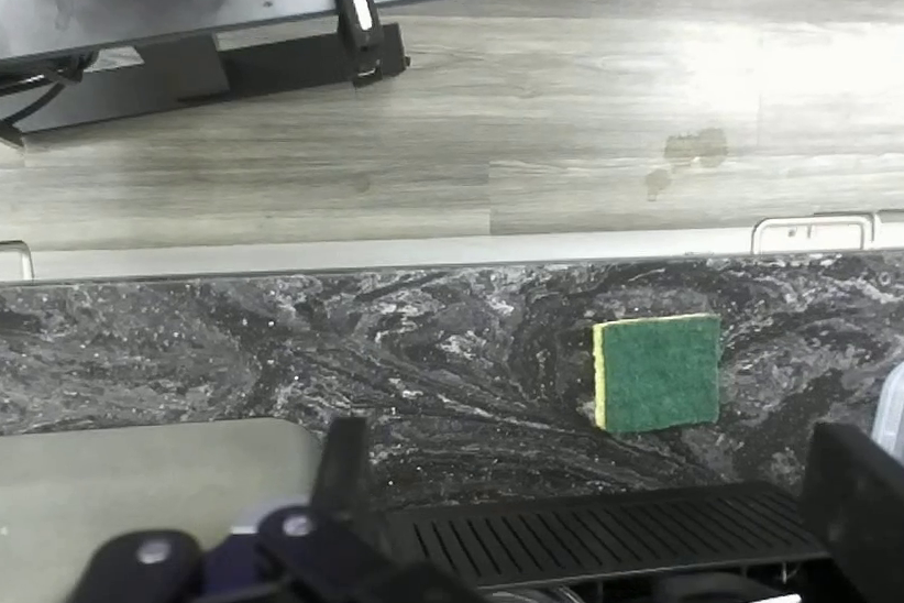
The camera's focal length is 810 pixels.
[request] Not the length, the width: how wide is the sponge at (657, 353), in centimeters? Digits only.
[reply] 8.4
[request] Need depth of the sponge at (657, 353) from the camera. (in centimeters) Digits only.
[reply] 52.4
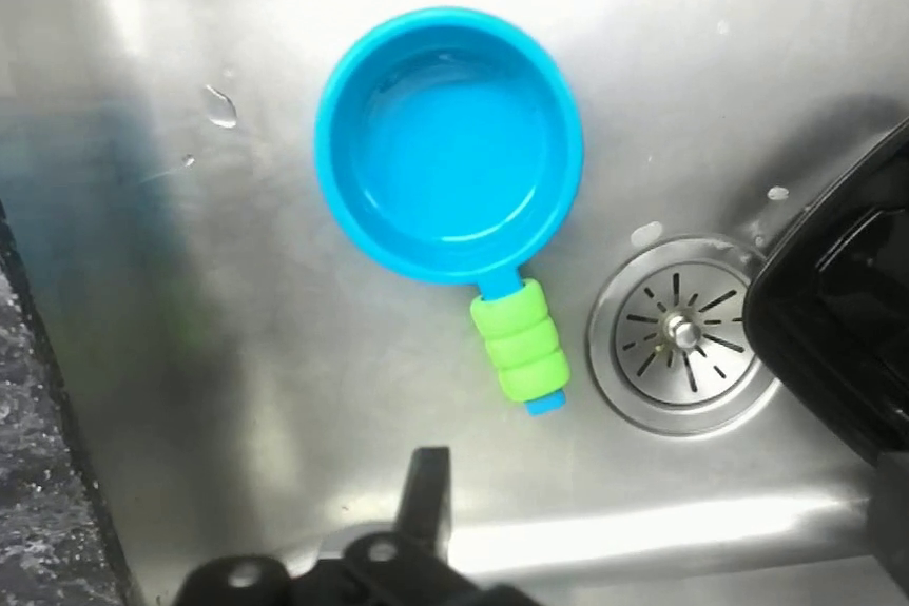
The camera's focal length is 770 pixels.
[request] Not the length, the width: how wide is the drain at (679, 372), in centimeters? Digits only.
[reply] 8.4
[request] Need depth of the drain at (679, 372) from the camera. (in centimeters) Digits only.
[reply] 42.8
